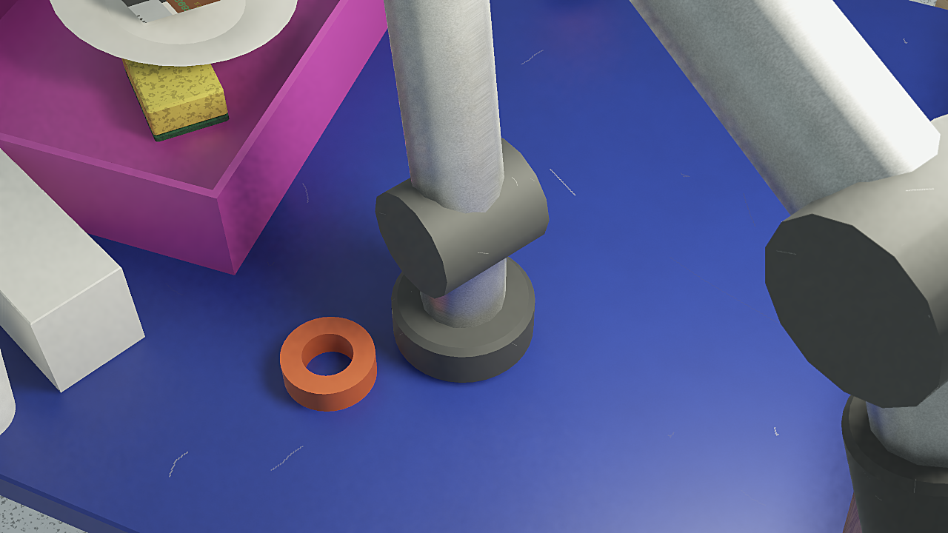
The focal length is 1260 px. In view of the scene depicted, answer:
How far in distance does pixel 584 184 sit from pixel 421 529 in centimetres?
29.2

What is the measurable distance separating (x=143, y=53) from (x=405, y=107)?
1.074ft

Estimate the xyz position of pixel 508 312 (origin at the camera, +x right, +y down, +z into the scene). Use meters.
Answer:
(0.021, 0.028, 0.778)

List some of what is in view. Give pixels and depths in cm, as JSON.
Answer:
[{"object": "sponge", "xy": [177, 97], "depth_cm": 90.4}]

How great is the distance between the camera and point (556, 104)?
949 millimetres

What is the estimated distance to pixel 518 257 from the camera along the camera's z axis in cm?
85.2

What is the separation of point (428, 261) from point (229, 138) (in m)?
0.28

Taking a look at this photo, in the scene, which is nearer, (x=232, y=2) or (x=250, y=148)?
(x=250, y=148)

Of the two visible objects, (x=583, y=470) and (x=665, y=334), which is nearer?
(x=583, y=470)

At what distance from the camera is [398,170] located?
90.5cm

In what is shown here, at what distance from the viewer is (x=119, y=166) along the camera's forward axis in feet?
2.63

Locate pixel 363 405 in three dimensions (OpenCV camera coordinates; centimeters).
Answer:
(-6.8, 8.5, 77.6)

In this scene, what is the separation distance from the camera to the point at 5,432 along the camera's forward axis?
0.76 meters

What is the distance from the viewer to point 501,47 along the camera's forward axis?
991 millimetres

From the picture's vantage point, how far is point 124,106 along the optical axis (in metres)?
0.94

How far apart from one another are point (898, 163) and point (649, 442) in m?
0.40

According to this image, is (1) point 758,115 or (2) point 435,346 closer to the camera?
(1) point 758,115

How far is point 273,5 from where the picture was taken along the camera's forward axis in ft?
3.16
